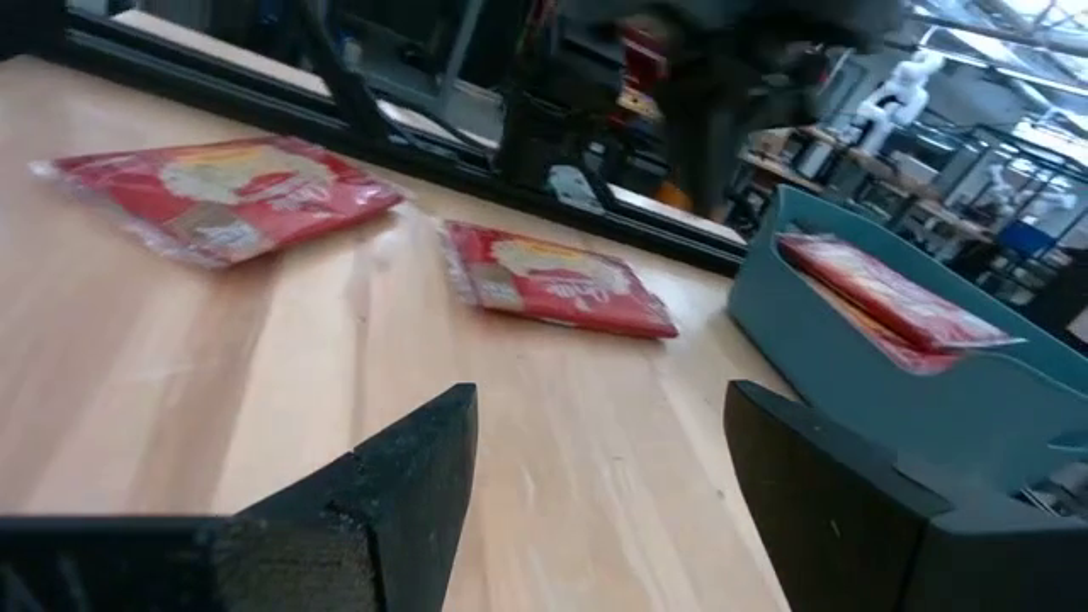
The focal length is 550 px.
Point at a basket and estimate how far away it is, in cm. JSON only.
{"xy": [900, 383], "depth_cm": 35.0}
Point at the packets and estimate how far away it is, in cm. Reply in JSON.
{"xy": [553, 271], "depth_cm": 38.6}
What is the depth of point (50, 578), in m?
0.036
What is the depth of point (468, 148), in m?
0.506
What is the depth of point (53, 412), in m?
0.177
